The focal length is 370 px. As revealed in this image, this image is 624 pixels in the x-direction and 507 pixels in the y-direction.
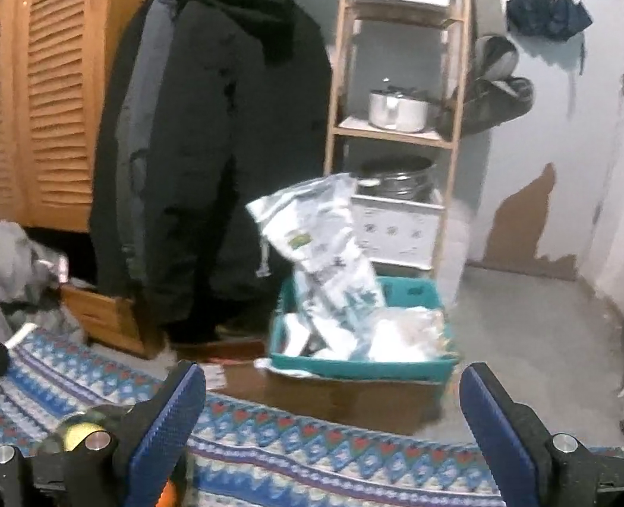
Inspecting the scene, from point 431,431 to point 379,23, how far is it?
3.865 feet

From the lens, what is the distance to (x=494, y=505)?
0.352 metres

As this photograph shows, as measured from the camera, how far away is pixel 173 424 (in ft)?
0.279

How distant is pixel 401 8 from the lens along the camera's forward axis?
0.695 meters

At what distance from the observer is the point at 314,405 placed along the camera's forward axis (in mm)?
691

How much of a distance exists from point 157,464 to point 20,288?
106.3 cm

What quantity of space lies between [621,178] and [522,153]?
551mm

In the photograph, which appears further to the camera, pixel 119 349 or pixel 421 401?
pixel 119 349

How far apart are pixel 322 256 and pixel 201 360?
47.0 centimetres

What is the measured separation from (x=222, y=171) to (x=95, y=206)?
334mm

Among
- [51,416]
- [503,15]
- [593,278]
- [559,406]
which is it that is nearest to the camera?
[51,416]

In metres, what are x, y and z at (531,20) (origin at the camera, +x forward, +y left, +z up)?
(1.069, -0.868, 0.968)

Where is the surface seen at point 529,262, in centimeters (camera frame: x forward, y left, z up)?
(164.7, -111.0, -3.4)

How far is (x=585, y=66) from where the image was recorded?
3.811 ft

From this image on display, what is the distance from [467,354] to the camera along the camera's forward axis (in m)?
1.145

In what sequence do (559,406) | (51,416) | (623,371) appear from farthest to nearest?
(623,371) > (559,406) > (51,416)

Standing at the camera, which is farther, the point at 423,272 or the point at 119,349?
the point at 119,349

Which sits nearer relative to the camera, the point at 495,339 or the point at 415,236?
the point at 415,236

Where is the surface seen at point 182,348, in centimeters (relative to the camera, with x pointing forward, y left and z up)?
(95.2, 36.2, -26.0)

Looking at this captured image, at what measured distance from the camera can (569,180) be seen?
1.417m

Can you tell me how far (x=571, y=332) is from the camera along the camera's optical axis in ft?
4.046

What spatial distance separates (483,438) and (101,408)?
522mm

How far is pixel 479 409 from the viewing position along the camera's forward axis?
0.089 meters
